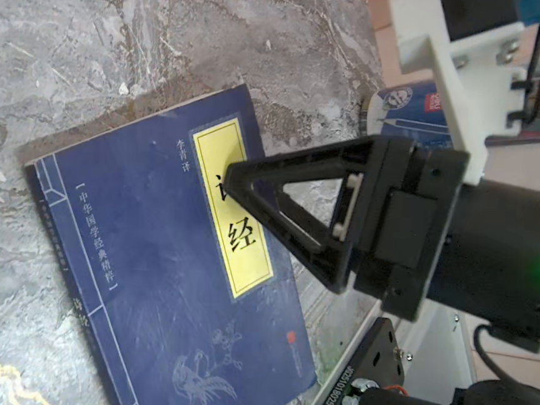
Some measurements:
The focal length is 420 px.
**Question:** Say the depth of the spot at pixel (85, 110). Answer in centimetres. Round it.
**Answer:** Close to 18 cm.

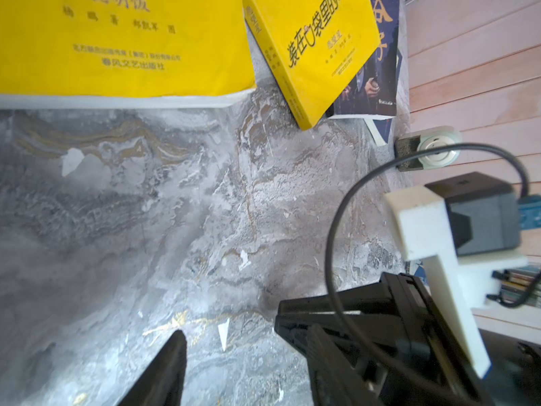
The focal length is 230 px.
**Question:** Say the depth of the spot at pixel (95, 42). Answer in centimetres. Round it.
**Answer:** Close to 9 cm.

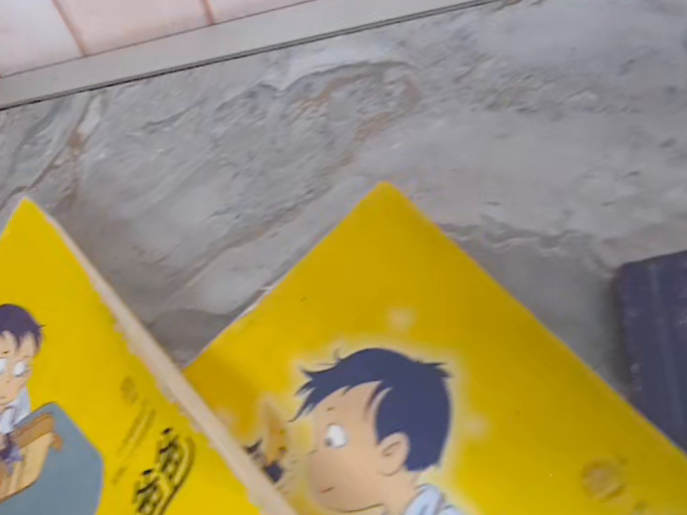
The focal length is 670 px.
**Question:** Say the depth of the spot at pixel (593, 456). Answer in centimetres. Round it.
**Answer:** Close to 22 cm.

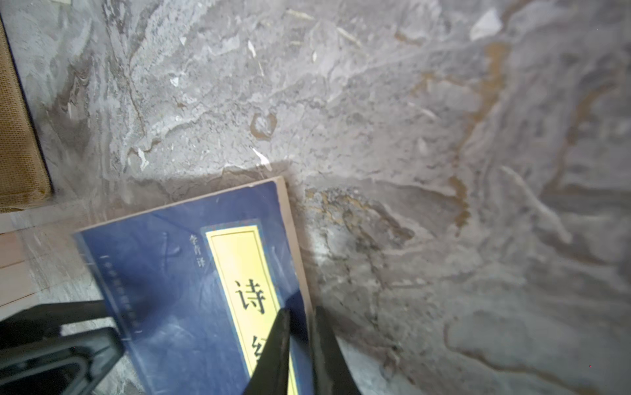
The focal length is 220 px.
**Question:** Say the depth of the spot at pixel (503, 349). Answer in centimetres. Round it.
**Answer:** Close to 7 cm.

